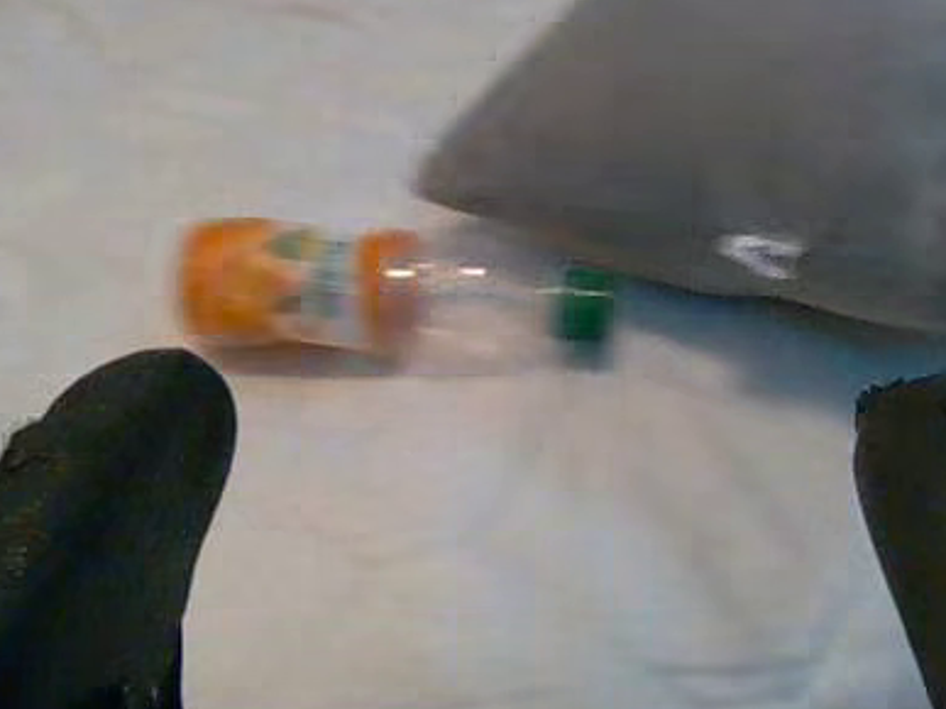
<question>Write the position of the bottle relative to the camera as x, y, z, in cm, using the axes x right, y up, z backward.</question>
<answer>-0.2, 1.6, -42.0</answer>
